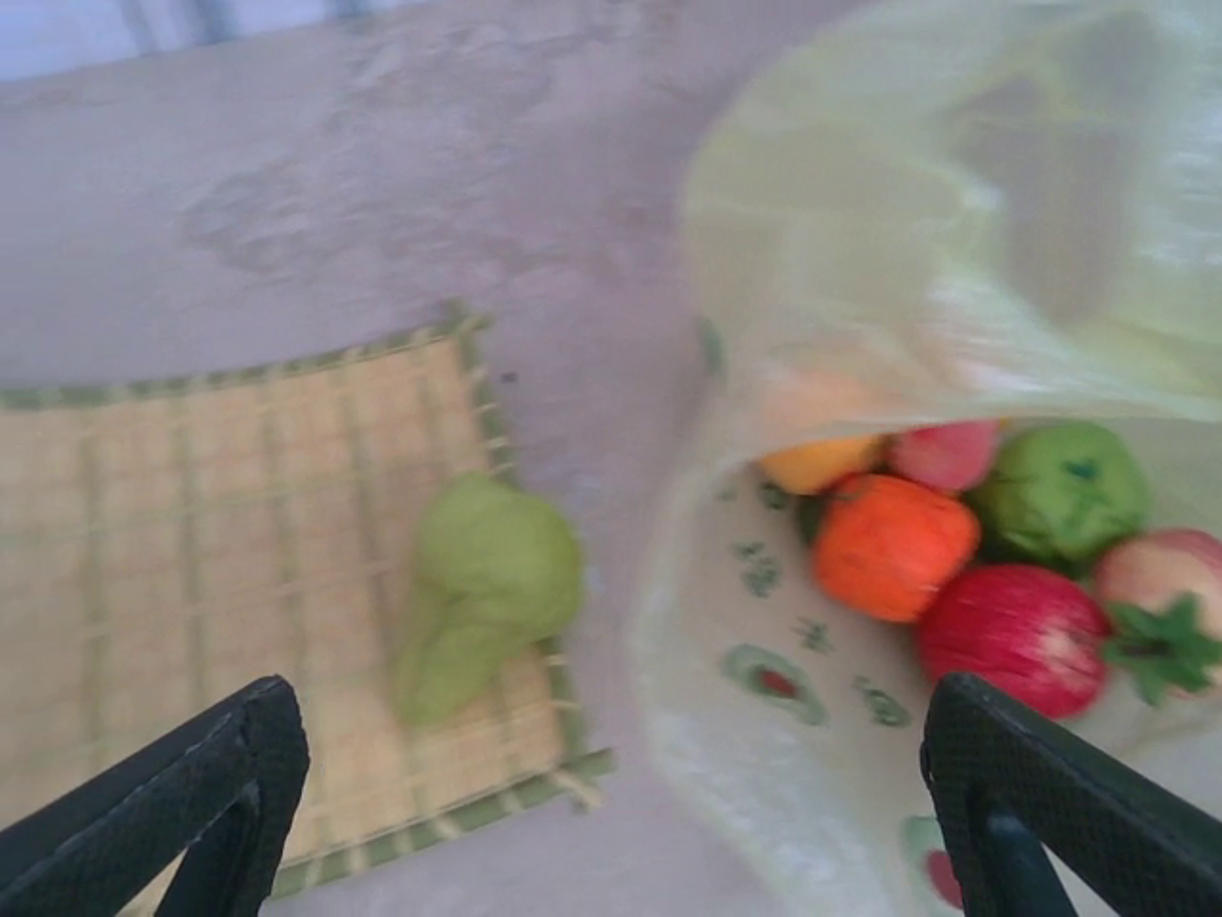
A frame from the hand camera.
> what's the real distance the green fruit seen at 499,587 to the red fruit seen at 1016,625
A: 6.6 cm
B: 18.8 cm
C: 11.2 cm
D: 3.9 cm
B: 18.8 cm
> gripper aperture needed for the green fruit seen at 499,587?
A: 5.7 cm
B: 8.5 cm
A: 5.7 cm
